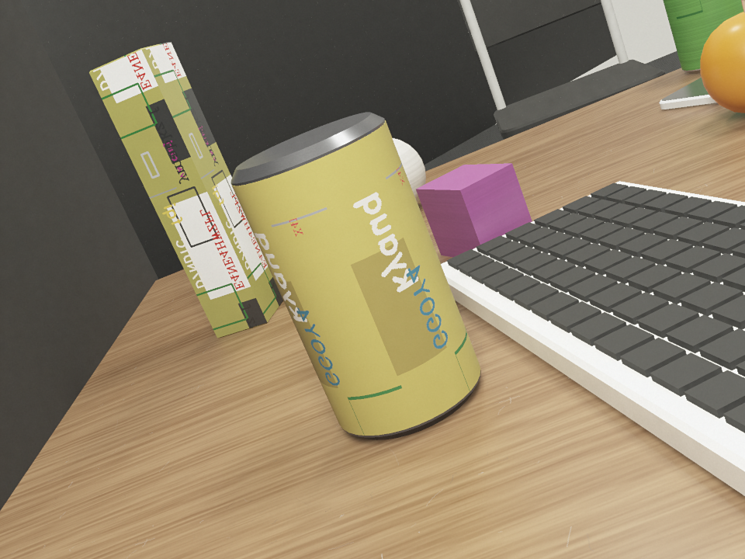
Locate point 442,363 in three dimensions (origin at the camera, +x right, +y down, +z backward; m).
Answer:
(0.028, 0.033, -0.328)

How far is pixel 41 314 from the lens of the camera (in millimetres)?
561

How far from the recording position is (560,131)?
760 mm

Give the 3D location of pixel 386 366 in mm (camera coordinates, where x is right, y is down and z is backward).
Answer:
(6, 34, -321)

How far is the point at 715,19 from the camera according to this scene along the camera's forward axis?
2.390ft

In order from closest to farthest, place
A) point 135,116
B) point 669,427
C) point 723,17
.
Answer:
point 669,427
point 135,116
point 723,17

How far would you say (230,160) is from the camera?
4.011 m

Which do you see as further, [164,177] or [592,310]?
[164,177]

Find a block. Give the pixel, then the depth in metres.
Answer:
(472, 206), 0.486 metres

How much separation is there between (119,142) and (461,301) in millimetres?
3508

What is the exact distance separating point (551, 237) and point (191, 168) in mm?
230

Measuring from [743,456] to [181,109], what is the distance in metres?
0.407

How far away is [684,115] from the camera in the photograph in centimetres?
64.1

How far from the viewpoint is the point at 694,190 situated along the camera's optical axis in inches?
18.62

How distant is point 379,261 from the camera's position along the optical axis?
311 millimetres

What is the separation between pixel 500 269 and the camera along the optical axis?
42.4 cm

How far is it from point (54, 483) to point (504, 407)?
9.86 inches

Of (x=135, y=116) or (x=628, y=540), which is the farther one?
(x=135, y=116)
